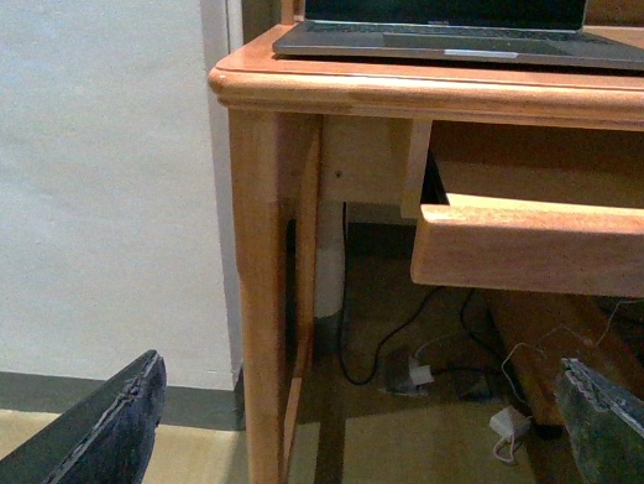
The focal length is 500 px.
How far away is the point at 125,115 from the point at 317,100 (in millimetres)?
432

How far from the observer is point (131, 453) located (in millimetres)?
83

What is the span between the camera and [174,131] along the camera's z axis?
676 millimetres

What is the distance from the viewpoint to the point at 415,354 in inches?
45.30

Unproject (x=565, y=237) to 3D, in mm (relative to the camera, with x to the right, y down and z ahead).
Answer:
(137, -3, 278)

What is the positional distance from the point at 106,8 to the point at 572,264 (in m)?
0.60

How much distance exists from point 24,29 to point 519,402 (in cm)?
108.1

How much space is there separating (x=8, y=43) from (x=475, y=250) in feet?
2.15

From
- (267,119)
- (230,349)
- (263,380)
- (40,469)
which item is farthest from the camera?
(230,349)

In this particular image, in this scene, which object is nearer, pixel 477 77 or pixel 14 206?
pixel 477 77

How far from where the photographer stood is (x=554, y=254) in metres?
0.28

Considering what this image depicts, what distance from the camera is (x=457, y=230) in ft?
0.92

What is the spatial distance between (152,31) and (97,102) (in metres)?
0.12

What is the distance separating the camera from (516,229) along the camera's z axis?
0.912ft

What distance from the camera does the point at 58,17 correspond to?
2.027 feet

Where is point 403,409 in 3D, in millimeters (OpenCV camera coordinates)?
(170, 347, 1008)

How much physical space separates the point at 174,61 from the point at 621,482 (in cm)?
66.0

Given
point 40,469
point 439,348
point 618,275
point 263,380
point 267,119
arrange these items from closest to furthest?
point 40,469, point 618,275, point 267,119, point 263,380, point 439,348

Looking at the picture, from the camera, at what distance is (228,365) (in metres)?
0.88

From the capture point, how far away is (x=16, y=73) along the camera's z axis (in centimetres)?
65.1

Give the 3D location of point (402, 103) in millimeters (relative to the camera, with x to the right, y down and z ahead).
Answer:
(53, -90, 328)

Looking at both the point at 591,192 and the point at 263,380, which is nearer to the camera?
the point at 591,192

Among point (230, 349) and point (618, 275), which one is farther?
point (230, 349)
